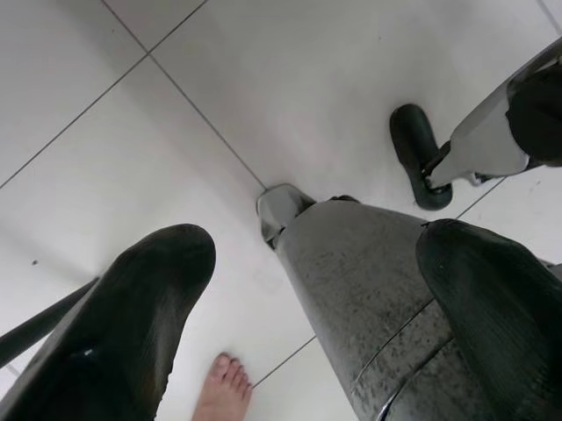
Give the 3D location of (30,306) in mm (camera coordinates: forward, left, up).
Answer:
(627, 454, -174)

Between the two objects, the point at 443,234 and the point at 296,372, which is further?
the point at 296,372

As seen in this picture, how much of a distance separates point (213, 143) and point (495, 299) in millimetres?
571

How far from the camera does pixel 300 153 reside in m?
0.616

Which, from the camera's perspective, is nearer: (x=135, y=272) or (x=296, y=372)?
(x=135, y=272)

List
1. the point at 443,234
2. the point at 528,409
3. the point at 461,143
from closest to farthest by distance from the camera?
1. the point at 528,409
2. the point at 443,234
3. the point at 461,143

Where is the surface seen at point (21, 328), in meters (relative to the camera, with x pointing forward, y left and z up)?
(0.415, 0.310, -0.141)

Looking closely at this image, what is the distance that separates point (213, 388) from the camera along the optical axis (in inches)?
26.13

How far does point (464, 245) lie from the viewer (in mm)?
82

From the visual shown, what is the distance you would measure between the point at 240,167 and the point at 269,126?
3.32 inches

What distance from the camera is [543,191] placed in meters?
0.669

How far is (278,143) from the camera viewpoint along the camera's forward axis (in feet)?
2.002

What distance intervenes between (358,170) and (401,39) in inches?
9.08

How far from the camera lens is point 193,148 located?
0.601 m

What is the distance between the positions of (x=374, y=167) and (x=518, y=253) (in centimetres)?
57.7

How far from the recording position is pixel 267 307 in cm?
64.8

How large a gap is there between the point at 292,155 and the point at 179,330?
1.792 feet

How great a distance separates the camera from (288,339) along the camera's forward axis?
66.1cm

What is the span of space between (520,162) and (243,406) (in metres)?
0.620

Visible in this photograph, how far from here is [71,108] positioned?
1.901ft

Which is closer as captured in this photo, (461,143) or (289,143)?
(461,143)

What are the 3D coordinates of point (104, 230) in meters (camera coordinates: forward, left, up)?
(0.614, 0.312, -0.037)

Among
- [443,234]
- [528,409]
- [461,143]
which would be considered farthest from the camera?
[461,143]
